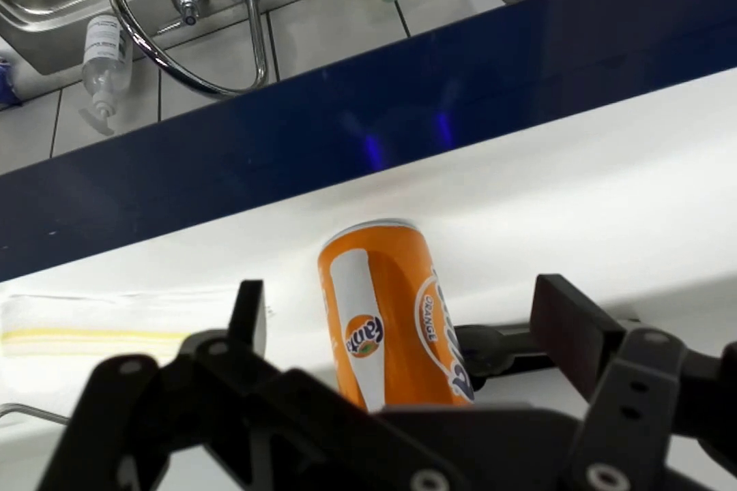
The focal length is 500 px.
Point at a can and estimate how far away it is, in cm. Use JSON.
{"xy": [383, 313], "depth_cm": 21.2}
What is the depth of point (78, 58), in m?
0.873
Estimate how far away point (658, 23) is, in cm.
20.3
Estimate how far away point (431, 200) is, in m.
0.230
